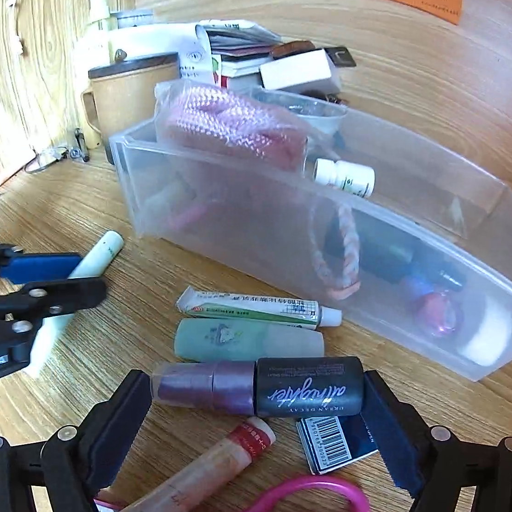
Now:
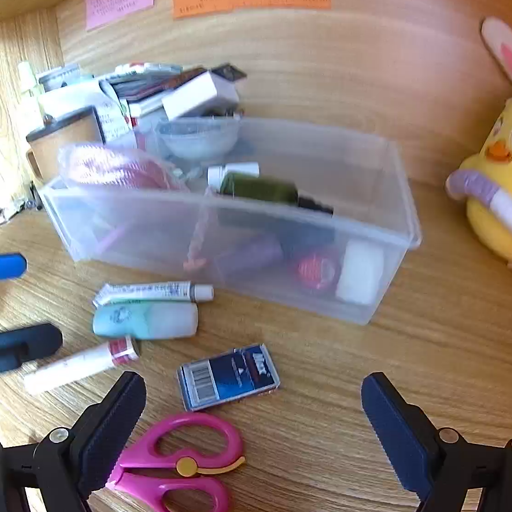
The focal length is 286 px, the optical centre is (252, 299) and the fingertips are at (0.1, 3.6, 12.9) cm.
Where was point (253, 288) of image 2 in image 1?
[372, 320]
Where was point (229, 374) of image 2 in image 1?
[361, 431]
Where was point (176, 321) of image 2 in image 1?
[302, 354]
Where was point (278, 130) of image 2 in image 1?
[384, 134]
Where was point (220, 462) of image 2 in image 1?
out of view
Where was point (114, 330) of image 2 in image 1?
[208, 352]
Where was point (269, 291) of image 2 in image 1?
[390, 327]
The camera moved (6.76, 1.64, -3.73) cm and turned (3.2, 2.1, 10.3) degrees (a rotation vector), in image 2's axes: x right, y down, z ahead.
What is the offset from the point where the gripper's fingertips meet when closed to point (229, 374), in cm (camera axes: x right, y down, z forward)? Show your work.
In image 1: (361, 431)
Lens distortion: too large to triangulate
Estimated depth ≈ 14.7 cm
Right of the camera = (x − centre x) × depth ÷ focal length = (229 − 252) × 14.7 ÷ 286 = -1.2 cm
Down from the camera = (y − centre y) × depth ÷ focal length = (374 − 299) × 14.7 ÷ 286 = 3.9 cm
Offset = (right, down, depth) − fingertips = (-1.2, 3.9, 14.7) − (0.1, 3.6, 12.9) = (-1.3, 0.3, 1.8) cm
Between the fingers? no
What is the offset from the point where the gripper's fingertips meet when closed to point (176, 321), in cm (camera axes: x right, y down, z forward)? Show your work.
In image 1: (302, 354)
Lens distortion: small
With the camera's turn undone = (302, 354) rotated by (-3.2, -2.1, -10.3) degrees = (302, 361)
Parallax in x = 302 − 176 = 126 px
Pixels from centre = 302 − 252 = 50 px
Depth = (focal length × move right − pixels from centre × move ahead) ÷ parallax = (286 × 6.76 − 50 × (-3.73)) ÷ 126 = (1933.36 − (-186.5)) ÷ 126 = 2119.86 ÷ 126 = 16.8 cm
Right of the camera = (x − centre x) × depth ÷ focal length = (176 − 252) × 16.8 ÷ 286 = -4.5 cm
Down from the camera = (y − centre y) × depth ÷ focal length = (321 − 299) × 16.8 ÷ 286 = 1.3 cm
Offset = (right, down, depth) − fingertips = (-4.5, 1.3, 16.8) − (0.1, 3.6, 12.9) = (-4.6, -2.3, 3.9) cm
Between the fingers? no
